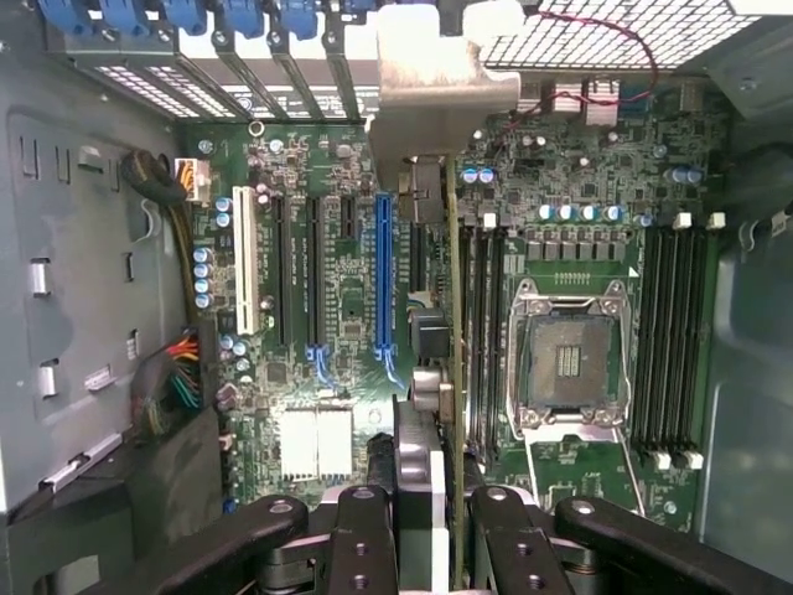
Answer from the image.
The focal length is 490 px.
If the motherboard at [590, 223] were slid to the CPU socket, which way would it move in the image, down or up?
Down.
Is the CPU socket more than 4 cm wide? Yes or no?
Yes.
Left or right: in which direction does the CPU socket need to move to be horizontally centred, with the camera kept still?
Left.
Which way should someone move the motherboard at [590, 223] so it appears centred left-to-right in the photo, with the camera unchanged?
Left.
